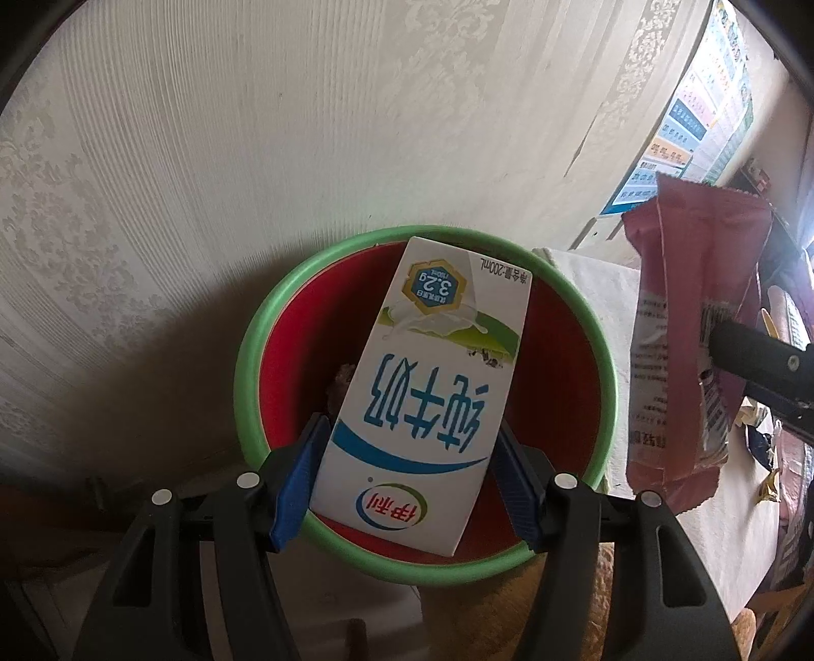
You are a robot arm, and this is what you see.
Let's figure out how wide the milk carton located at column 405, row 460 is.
Roughly 0.050 metres.
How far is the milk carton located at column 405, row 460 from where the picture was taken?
Roughly 0.093 metres.
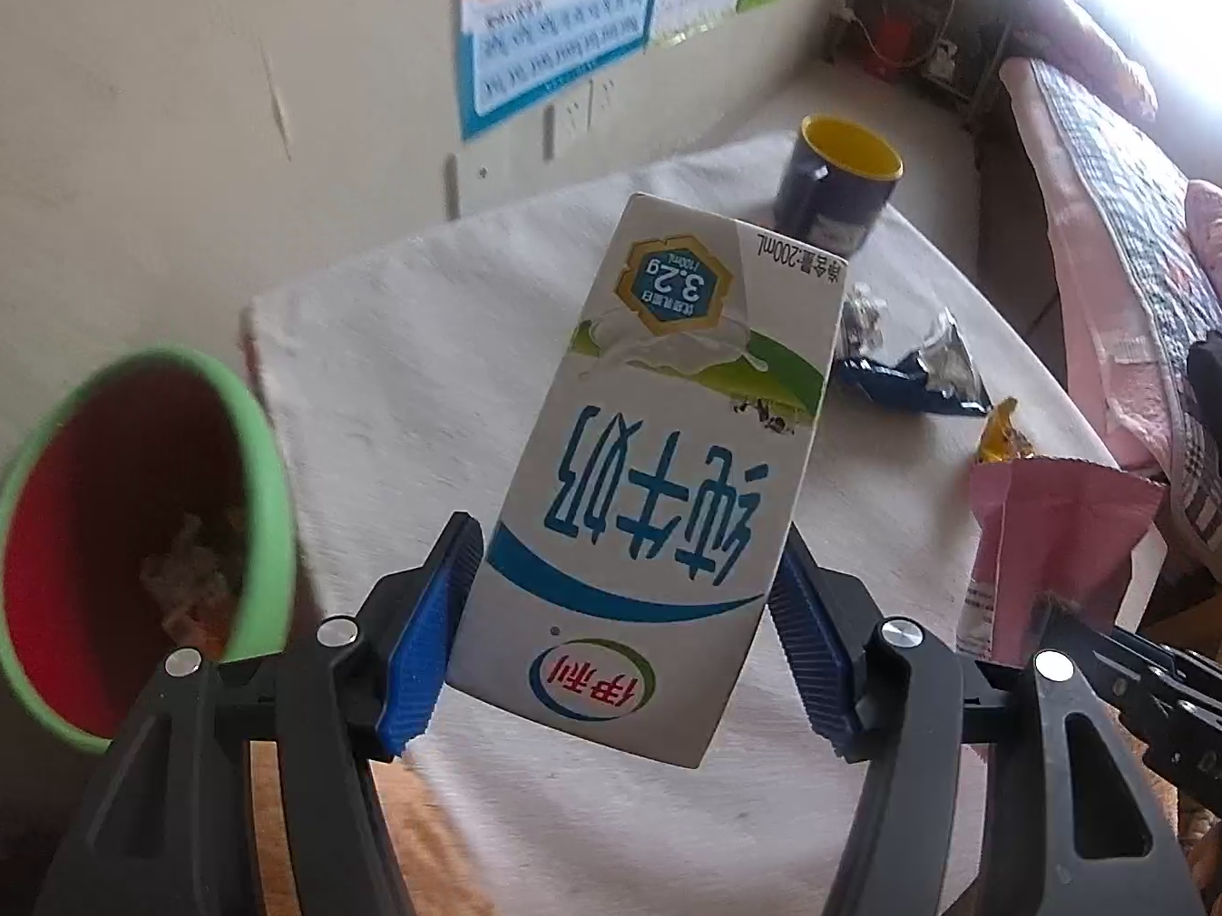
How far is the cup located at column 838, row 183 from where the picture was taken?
Roughly 0.351 metres.
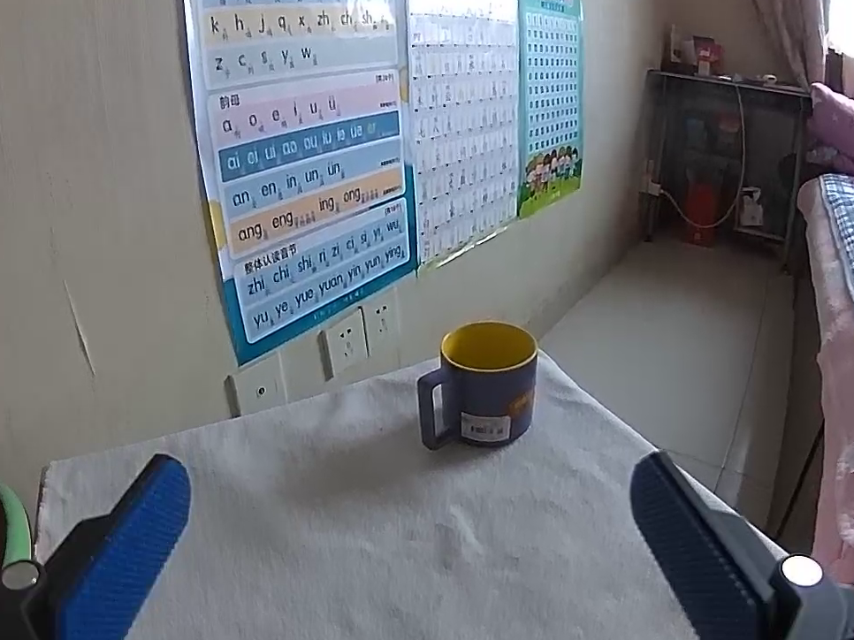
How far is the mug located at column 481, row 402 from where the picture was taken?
Roughly 0.442 metres.
